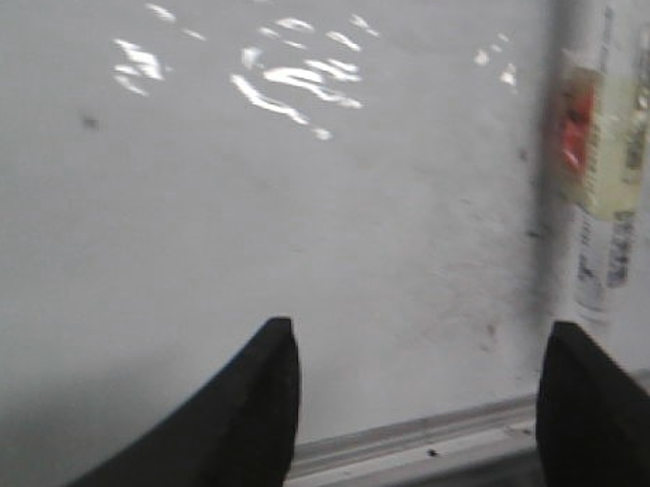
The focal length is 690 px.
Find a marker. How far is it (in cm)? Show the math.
Pixel: (625, 93)
Endpoints: (592, 111), (648, 118)
Apparent size = √((648 - 592)² + (118 - 111)²) = 56 px
True size ≈ 1.6 cm
Depth = focal length × true size / apparent size = 690 × 1.6 / 56 = 19.7 cm
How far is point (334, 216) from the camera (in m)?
0.184
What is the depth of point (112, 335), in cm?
16.4
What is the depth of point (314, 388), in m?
0.194
